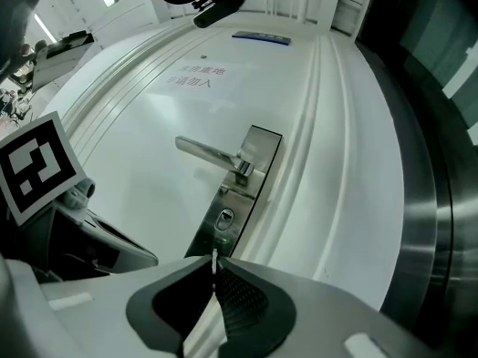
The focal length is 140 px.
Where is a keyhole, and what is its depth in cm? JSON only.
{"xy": [223, 219], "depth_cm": 22.6}
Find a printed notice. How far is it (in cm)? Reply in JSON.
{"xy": [200, 75], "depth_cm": 38.0}
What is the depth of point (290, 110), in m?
0.293
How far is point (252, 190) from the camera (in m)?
0.231
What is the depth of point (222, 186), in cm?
24.6
